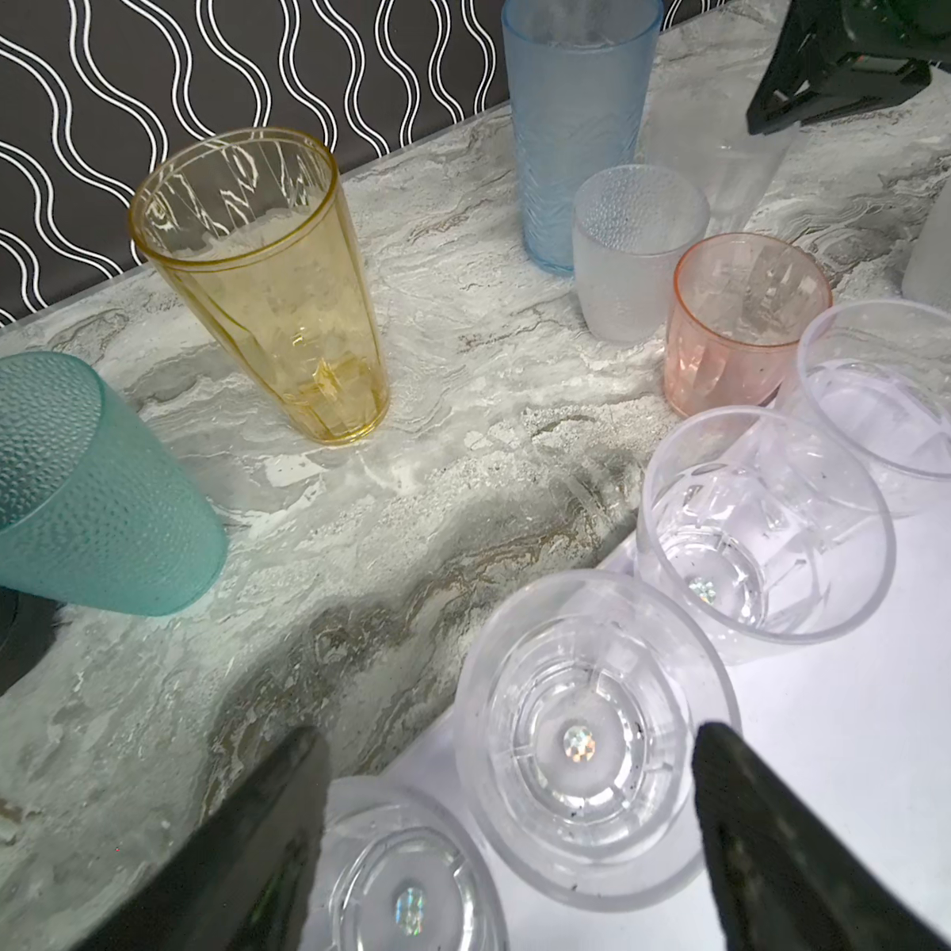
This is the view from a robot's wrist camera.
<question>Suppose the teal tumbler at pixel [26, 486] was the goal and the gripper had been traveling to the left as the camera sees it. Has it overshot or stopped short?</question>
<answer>Stopped short</answer>
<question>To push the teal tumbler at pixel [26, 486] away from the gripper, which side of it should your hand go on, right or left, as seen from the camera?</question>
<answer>Right</answer>
